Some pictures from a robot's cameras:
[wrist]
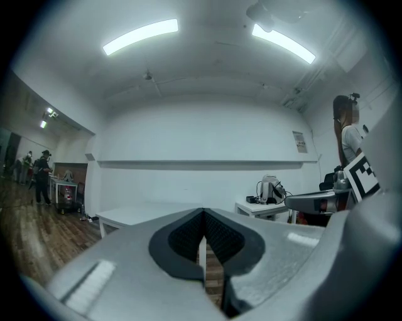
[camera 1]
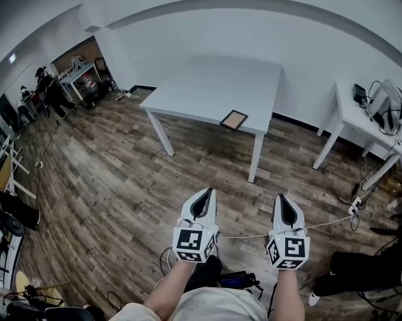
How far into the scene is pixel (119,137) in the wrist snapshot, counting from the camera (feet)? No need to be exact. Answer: 5
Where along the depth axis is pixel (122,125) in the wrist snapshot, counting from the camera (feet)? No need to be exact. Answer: 6
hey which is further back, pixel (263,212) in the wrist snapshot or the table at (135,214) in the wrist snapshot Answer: pixel (263,212) in the wrist snapshot
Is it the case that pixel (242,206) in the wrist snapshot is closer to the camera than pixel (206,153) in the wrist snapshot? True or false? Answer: true
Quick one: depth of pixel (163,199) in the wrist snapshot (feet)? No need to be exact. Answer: 5
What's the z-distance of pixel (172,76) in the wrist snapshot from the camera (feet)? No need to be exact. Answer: 5
